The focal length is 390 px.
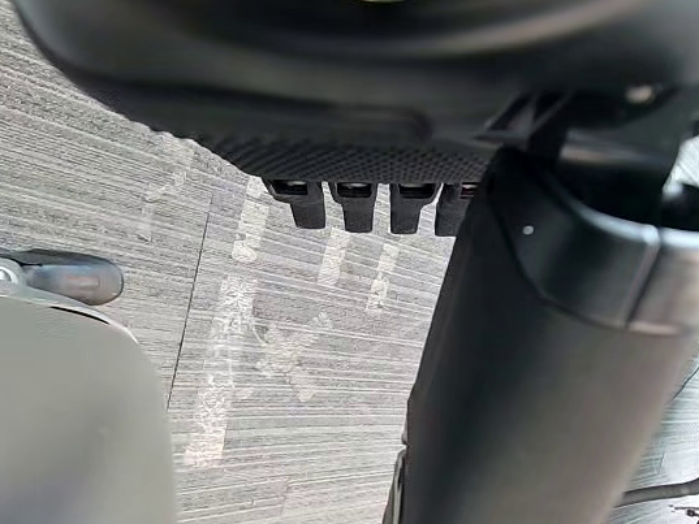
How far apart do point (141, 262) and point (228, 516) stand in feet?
1.485

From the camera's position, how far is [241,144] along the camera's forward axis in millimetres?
71

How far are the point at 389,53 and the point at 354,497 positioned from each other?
892 millimetres

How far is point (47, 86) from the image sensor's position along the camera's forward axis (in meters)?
0.468

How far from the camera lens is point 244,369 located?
63.7 centimetres

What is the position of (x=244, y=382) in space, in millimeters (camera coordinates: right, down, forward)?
(-171, 201, 640)

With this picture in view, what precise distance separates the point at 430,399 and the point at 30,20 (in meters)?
0.071

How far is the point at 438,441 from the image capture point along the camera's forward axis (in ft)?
0.191

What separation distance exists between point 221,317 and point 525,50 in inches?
24.34

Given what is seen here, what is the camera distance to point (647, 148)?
0.043 meters

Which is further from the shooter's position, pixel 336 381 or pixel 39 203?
pixel 336 381

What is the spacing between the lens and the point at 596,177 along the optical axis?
45mm

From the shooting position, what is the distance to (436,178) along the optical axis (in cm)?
8.4

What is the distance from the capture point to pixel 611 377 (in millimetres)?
42

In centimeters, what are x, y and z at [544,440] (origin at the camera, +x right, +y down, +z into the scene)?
(2.6, 2.4, 4.7)

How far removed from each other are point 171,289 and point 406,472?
0.549 metres

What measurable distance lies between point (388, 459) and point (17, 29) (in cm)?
87.7

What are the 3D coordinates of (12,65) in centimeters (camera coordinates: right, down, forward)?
(-35.2, -20.5, 45.2)

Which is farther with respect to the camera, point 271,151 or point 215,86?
point 271,151

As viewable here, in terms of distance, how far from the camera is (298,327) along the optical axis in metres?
0.677

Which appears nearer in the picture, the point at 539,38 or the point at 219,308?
the point at 539,38

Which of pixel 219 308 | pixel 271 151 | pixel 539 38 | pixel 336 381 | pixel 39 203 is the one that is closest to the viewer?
pixel 539 38

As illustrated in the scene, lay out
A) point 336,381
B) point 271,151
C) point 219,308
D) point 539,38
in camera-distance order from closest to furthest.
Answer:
point 539,38, point 271,151, point 219,308, point 336,381
